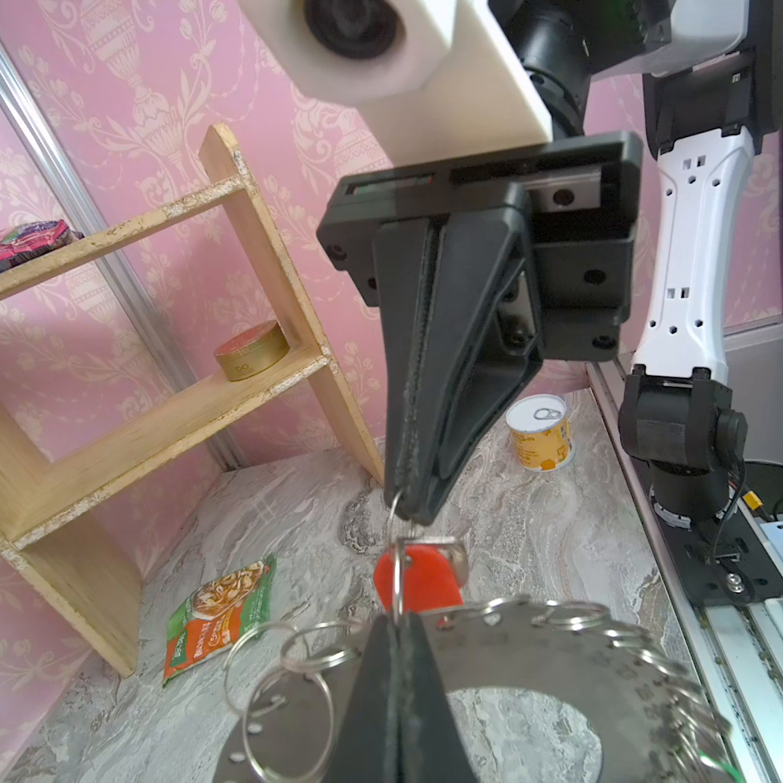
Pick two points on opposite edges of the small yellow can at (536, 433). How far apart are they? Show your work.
True size ~ 7.2 cm
Edge pixels: (513, 440), (570, 425)
Apparent size = sqrt((570 - 513)**2 + (440 - 425)**2) = 59 px
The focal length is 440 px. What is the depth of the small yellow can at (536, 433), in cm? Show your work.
Distance = focal length * true size / apparent size = 440 * 7.2 / 59 = 53.7 cm
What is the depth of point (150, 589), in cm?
66.6
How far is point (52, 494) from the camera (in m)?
0.511
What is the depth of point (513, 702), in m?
0.357
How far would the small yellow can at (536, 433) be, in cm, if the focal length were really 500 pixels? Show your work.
Distance = focal length * true size / apparent size = 500 * 7.2 / 59 = 61.0 cm
